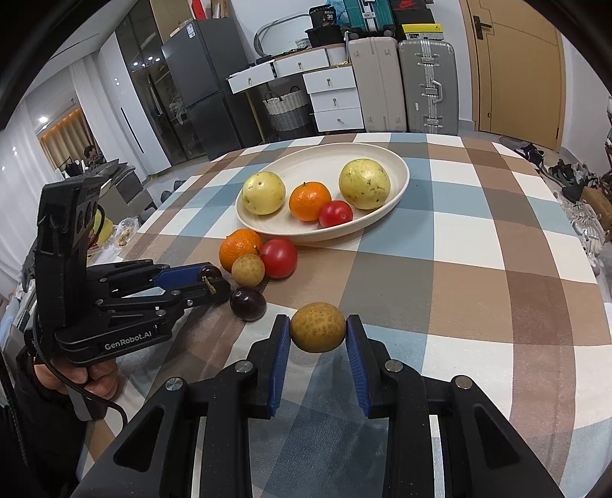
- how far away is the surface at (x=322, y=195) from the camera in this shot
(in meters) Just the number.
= 0.239
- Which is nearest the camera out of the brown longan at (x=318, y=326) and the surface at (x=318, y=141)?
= brown longan at (x=318, y=326)
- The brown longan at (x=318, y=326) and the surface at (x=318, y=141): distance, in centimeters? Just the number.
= 45.0
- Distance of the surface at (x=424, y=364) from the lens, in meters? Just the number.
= 0.139
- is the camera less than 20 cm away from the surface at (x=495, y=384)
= Yes
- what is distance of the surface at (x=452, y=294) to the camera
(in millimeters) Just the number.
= 167
